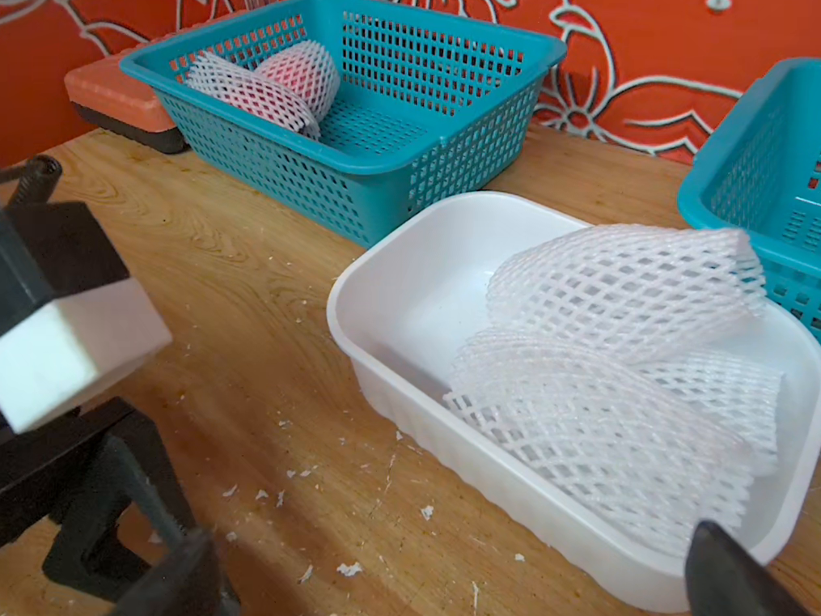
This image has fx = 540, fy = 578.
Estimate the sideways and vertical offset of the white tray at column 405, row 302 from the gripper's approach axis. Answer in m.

Move the gripper 0.037 m left and 0.111 m down.

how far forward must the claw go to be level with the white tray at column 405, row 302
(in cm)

Still 25.3 cm.

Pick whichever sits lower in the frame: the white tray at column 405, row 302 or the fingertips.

In the frame, the fingertips appear lower than the white tray at column 405, row 302.

